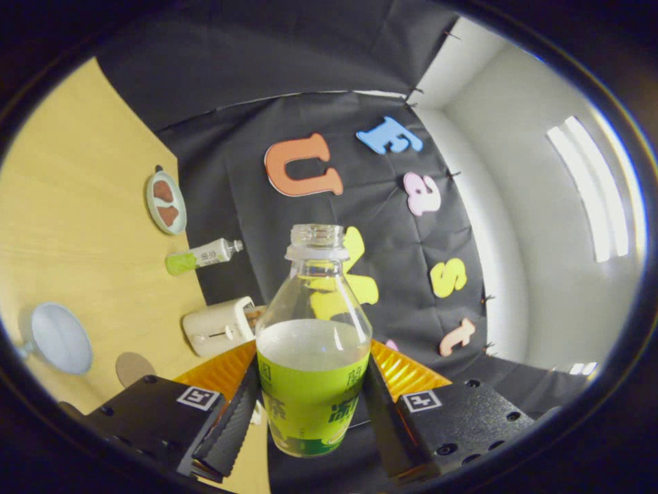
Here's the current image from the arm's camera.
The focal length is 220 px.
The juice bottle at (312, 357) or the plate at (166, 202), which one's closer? the juice bottle
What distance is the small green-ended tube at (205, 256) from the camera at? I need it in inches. 18.9 inches
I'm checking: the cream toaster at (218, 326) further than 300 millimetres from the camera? yes
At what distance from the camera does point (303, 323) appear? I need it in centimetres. 9.1 centimetres
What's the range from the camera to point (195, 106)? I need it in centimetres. 59.7 centimetres
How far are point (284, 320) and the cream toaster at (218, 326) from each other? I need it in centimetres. 43.3 centimetres
